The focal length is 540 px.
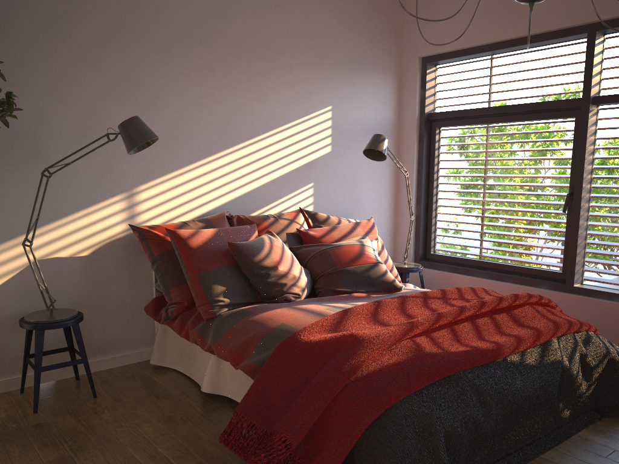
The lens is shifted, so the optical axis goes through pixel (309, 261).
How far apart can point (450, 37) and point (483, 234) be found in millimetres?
1720

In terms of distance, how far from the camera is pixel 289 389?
2.32 meters

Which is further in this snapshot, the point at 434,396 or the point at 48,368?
the point at 48,368

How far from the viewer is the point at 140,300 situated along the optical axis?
3.69 m

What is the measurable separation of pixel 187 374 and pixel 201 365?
212mm

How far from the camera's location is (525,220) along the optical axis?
442 cm

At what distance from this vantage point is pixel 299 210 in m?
4.24

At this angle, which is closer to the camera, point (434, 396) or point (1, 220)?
point (434, 396)

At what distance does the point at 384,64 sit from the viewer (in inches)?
192

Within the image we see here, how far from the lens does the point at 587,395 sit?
2.87 m

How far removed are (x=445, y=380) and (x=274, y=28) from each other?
3.04 m

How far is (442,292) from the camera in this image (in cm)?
313

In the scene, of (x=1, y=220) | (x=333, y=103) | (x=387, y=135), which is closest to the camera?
(x=1, y=220)

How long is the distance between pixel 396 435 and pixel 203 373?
1.61 meters

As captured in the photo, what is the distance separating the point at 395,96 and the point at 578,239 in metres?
2.10

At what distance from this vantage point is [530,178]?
4.35m

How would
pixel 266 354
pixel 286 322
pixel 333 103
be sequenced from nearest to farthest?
pixel 266 354 < pixel 286 322 < pixel 333 103

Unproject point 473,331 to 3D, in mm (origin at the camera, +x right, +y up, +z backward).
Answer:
(820, -350, -2675)

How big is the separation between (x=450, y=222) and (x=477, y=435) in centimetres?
304

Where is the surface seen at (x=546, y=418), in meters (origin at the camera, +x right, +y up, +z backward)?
(1.17, -0.77, -2.64)

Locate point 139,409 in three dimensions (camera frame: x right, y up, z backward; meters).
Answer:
(-0.94, -0.83, -2.98)

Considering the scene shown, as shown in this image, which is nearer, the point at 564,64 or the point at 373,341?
the point at 373,341

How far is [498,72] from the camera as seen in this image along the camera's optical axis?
447 cm
